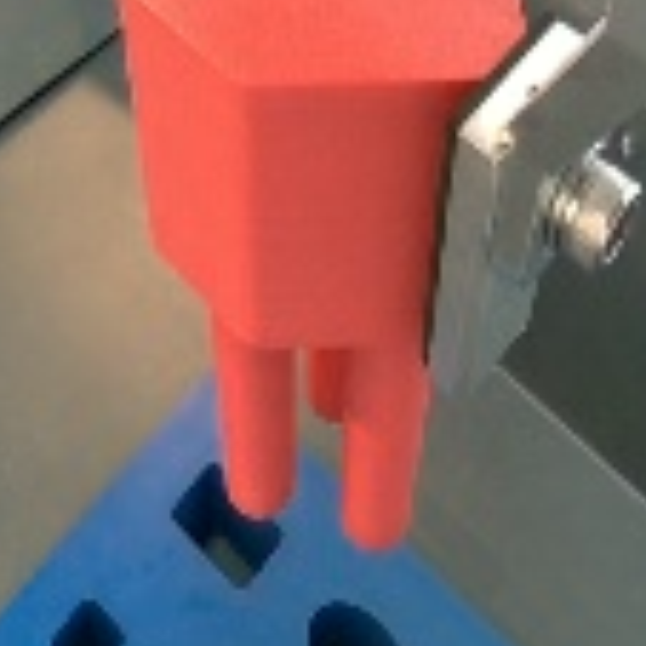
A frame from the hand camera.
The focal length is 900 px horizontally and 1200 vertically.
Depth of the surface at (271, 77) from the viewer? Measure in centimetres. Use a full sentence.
The camera sees the surface at (271, 77) at a depth of 11.1 cm.

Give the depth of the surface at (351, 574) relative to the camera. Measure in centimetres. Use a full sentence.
The surface at (351, 574) has a depth from the camera of 37.2 cm.

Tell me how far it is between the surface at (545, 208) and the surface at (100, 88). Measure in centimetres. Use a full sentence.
The distance from the surface at (545, 208) to the surface at (100, 88) is 50.0 cm.

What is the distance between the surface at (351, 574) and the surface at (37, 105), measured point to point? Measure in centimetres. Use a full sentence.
The segment joining the surface at (351, 574) and the surface at (37, 105) has a length of 32.5 cm.

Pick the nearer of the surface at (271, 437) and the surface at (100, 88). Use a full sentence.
Between the surface at (271, 437) and the surface at (100, 88), the one closer to the camera is the surface at (271, 437).

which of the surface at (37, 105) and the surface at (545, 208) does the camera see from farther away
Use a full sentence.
Between the surface at (37, 105) and the surface at (545, 208), the more distant from the lens is the surface at (37, 105).

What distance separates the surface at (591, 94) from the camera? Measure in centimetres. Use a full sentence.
Along the camera's viewing axis, the surface at (591, 94) is 10.4 cm out.

